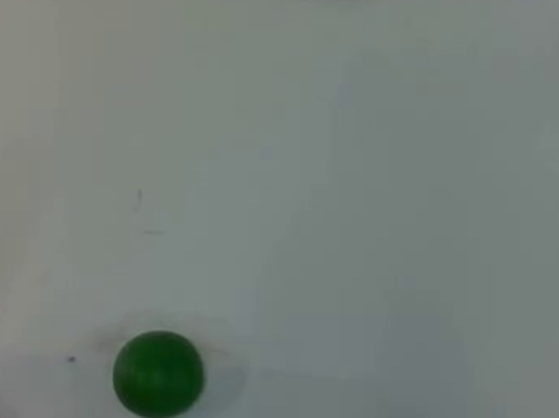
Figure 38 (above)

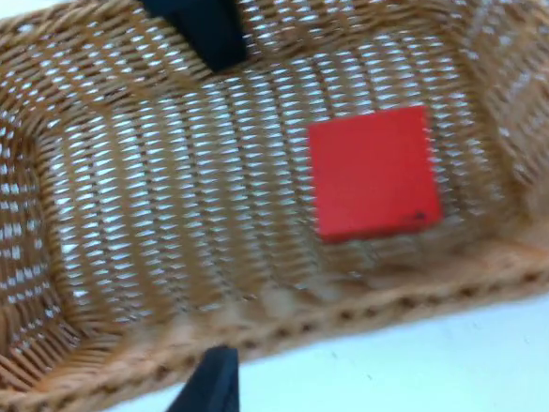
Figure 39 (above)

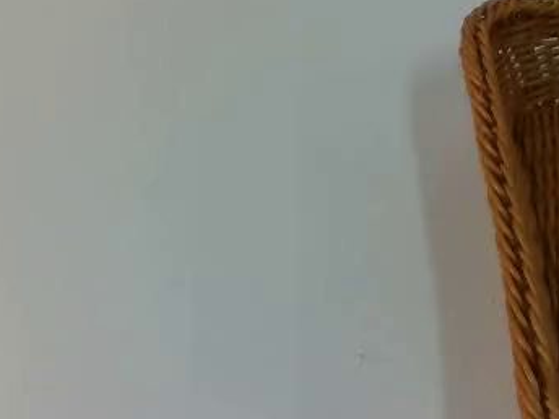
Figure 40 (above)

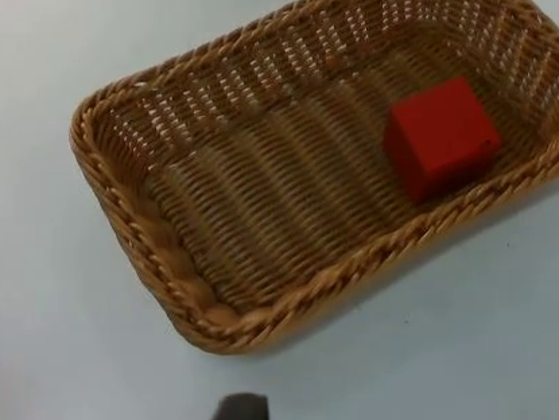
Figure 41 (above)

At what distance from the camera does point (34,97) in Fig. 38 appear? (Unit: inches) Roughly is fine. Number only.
24
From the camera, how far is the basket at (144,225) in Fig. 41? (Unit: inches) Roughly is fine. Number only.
18
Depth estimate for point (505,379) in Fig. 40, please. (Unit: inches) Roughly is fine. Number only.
18
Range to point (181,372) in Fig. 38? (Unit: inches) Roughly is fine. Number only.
19
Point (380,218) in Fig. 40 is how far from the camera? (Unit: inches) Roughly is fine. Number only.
20
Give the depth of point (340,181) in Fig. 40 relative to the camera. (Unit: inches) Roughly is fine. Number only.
21
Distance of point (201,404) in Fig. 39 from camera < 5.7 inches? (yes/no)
Yes
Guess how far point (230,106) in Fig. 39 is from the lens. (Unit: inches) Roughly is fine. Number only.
17
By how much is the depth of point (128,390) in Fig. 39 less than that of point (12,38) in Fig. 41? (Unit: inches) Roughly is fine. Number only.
16
